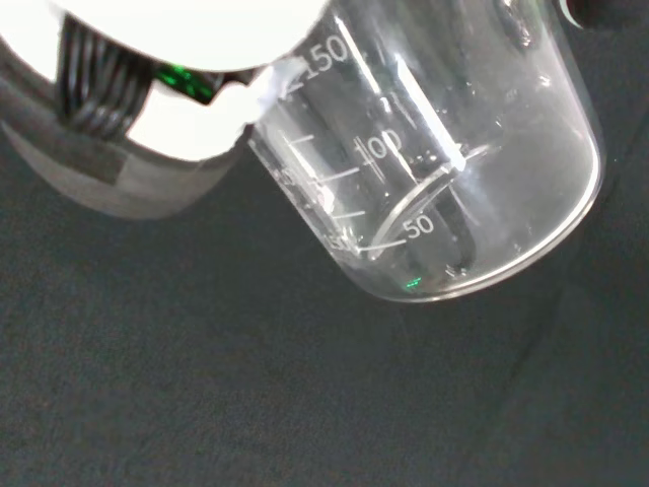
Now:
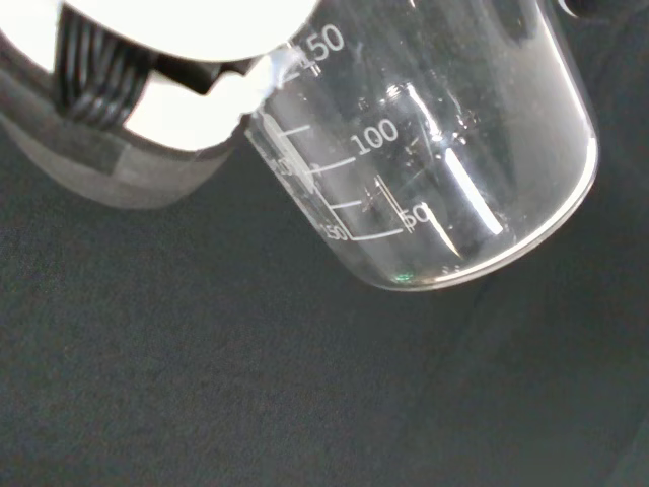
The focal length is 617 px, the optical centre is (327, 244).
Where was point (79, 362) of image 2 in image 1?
[59, 422]
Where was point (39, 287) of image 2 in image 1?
[18, 335]
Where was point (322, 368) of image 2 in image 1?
[337, 442]
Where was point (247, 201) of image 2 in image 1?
[250, 248]
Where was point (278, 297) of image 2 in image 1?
[284, 356]
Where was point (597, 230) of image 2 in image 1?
out of view
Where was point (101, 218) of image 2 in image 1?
[89, 262]
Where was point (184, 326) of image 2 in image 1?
[177, 385]
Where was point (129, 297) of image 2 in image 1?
[116, 350]
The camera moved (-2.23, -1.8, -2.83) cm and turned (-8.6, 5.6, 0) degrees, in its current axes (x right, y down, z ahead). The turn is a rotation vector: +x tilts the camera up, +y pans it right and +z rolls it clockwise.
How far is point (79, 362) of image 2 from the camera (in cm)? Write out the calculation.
In image 1: (59, 422)
Lens distortion: small
With the camera's turn undone = (59, 422) rotated by (8.6, -5.6, 0) degrees = (-6, 331)
Shift in x = -6 - 79 = -85 px
Pixels from centre = -6 - 327 = -333 px
Depth = (focal length * move right - pixels from centre * move ahead) / shift = (617 * (-2.23) - (-333) * (-2.83)) / (-85) = (-1375.91 - 942.39) / (-85) = -2318.3 / (-85) = 27.3 cm
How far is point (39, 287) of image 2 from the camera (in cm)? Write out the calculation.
In image 1: (18, 335)
Lens distortion: small
With the camera's turn undone = (18, 335) rotated by (8.6, -5.6, 0) degrees = (-58, 244)
Shift in x = -58 - 39 = -97 px
Pixels from centre = -58 - 327 = -385 px
Depth = (focal length * move right - pixels from centre * move ahead) / shift = (617 * (-2.23) - (-385) * (-2.83)) / (-97) = (-1375.91 - 1089.55) / (-97) = -2465.46 / (-97) = 25.4 cm
